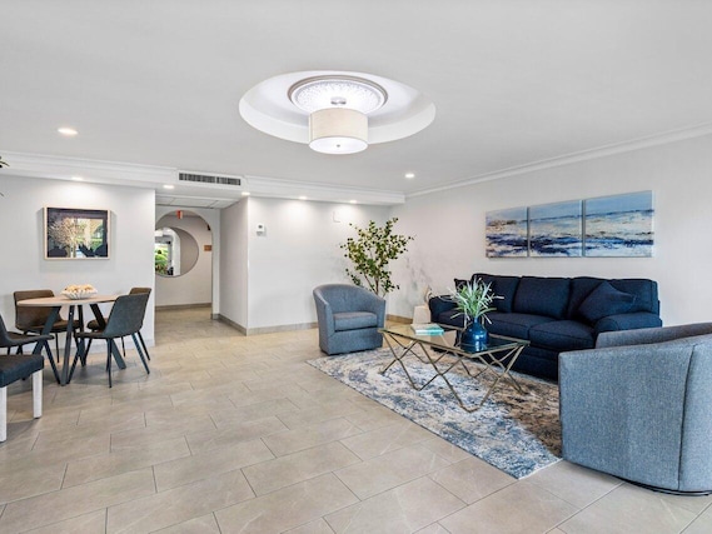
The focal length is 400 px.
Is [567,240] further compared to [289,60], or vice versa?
[567,240]

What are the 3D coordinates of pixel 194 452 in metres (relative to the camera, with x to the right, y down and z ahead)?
(-1.05, 1.21, 2.67)

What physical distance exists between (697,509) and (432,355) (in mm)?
3218

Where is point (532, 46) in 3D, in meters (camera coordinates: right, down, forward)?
(1.02, -1.27, 2.27)

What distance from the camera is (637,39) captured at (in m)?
2.18

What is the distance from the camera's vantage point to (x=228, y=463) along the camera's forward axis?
2.51 m

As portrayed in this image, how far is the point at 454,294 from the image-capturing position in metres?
3.87

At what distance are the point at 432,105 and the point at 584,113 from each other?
1.28m

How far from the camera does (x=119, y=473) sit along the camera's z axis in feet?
7.92

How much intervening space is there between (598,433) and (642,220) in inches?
110

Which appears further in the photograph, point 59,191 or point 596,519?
point 59,191

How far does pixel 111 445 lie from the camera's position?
2.77m

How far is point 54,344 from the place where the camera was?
17.3ft

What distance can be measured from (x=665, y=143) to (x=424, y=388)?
3.41m

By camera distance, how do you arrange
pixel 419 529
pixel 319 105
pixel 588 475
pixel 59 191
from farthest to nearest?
pixel 59 191
pixel 319 105
pixel 588 475
pixel 419 529

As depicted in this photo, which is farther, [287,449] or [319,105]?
[319,105]

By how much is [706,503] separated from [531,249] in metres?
3.55

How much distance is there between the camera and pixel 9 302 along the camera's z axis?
5027 millimetres

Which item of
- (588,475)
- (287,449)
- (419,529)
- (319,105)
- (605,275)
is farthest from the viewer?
(605,275)

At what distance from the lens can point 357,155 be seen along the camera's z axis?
188 inches

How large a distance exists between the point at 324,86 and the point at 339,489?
280 centimetres

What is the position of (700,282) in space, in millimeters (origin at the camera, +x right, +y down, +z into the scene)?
(3253, 141, 3667)

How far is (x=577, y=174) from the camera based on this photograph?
4.68 m
